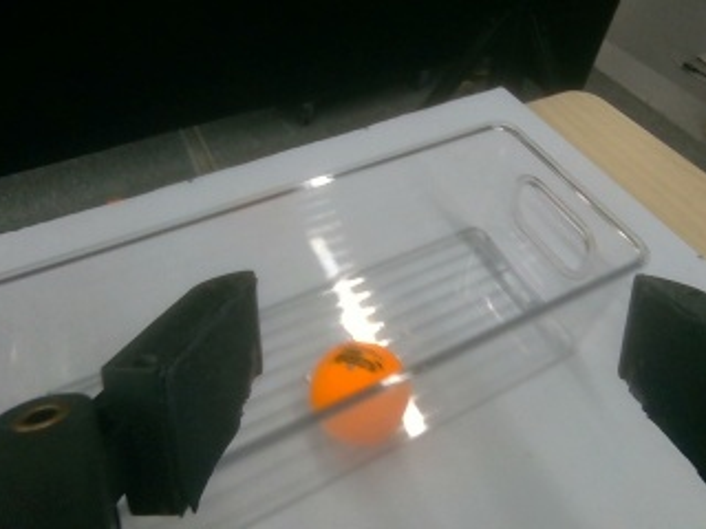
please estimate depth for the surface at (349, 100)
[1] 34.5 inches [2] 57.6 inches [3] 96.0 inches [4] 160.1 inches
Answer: 2
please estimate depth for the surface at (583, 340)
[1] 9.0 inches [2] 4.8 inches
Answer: 1
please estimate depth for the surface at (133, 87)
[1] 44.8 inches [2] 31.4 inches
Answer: 1
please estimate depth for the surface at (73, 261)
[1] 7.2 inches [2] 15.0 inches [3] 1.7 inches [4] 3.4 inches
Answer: 1
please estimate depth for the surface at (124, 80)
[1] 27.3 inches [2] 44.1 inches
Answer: 2
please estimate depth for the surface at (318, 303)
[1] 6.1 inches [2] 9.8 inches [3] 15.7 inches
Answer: 2
